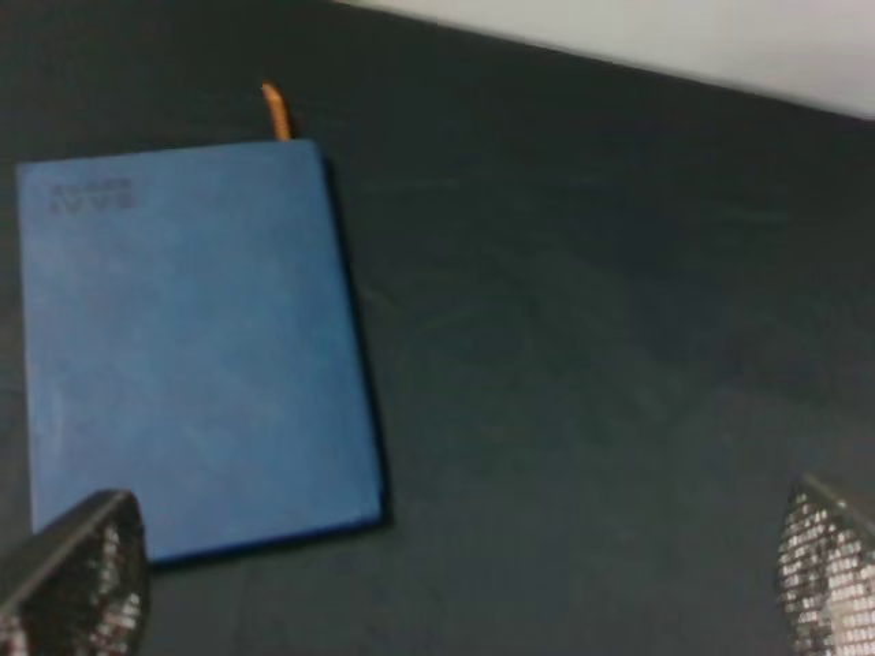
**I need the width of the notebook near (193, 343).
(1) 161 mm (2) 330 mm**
(1) 161 mm

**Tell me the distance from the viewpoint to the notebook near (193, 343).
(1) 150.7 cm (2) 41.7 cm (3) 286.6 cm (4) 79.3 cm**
(2) 41.7 cm

